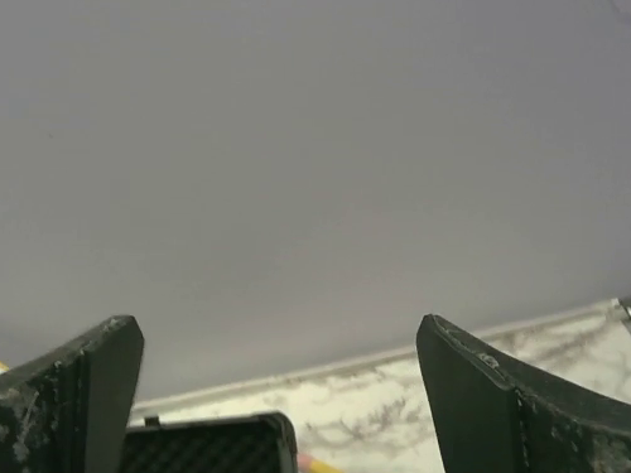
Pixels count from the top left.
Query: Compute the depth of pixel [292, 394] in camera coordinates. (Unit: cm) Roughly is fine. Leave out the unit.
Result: 78
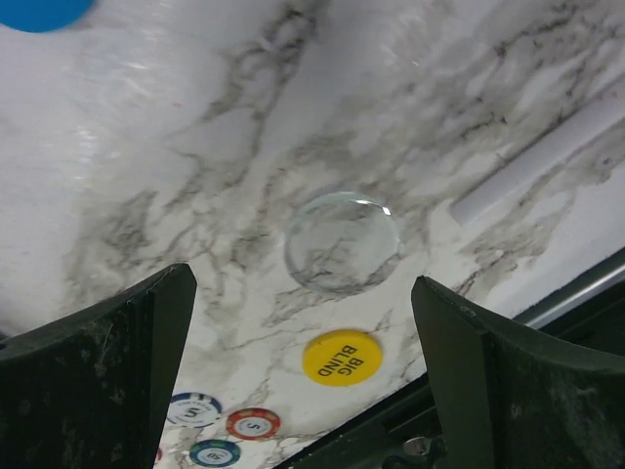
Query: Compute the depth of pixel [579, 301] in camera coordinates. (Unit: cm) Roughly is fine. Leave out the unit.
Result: 23
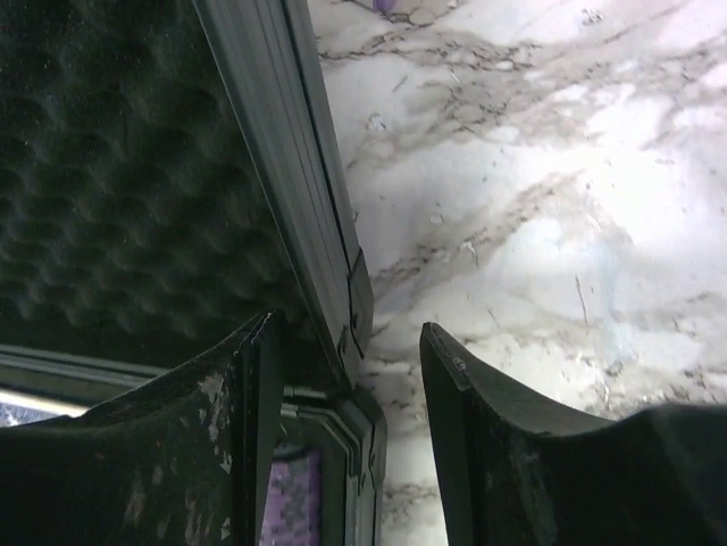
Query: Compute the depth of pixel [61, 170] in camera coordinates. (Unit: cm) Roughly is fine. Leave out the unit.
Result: 15
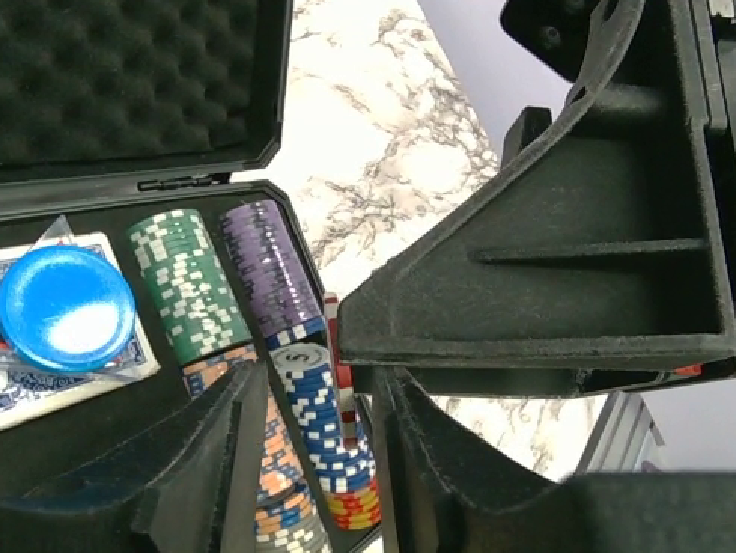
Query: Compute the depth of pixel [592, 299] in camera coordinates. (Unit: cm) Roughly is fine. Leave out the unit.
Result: 14
